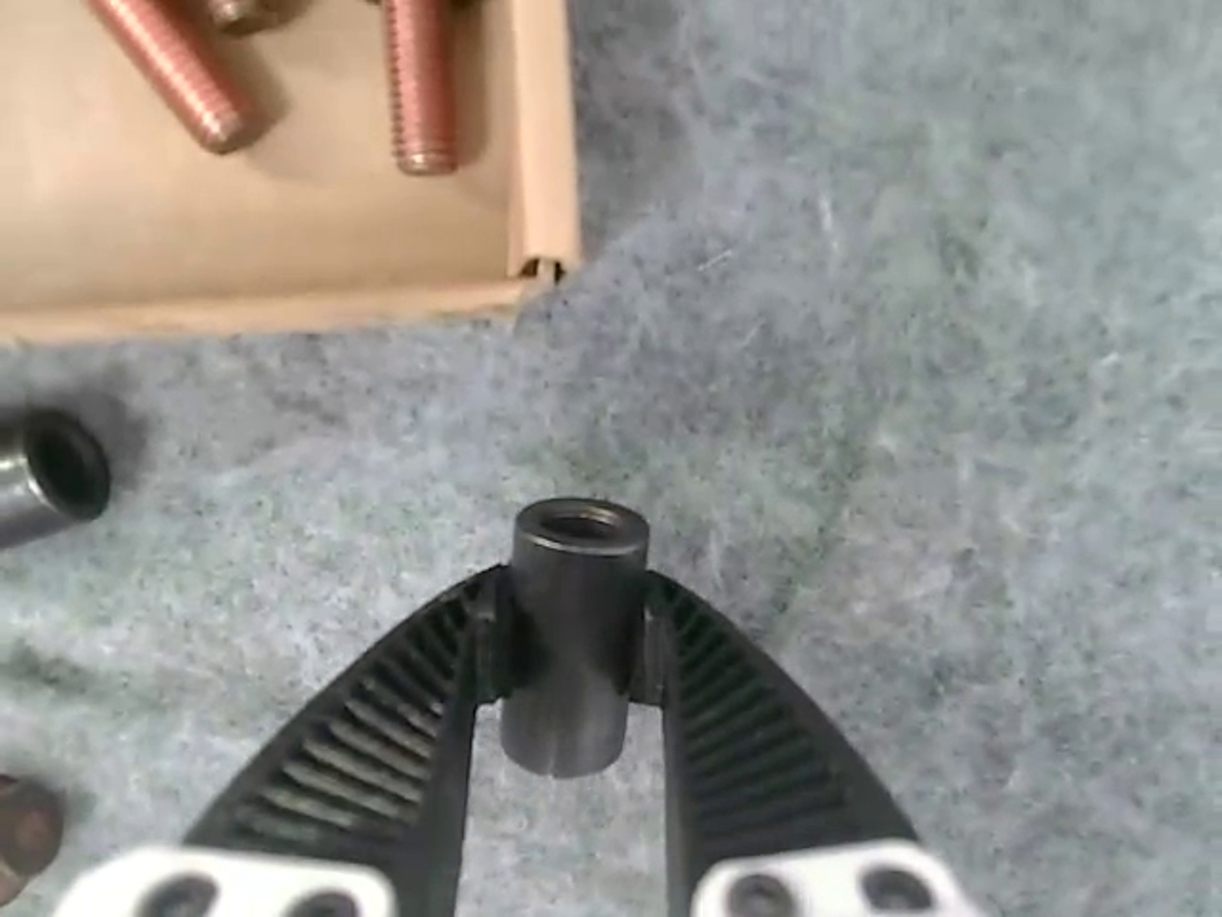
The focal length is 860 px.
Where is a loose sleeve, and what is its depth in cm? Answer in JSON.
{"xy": [48, 480], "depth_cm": 12.9}
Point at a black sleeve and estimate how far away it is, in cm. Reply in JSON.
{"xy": [575, 619], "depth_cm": 11.3}
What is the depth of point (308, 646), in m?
0.144
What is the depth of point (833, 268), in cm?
13.5
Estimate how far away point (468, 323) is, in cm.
13.7
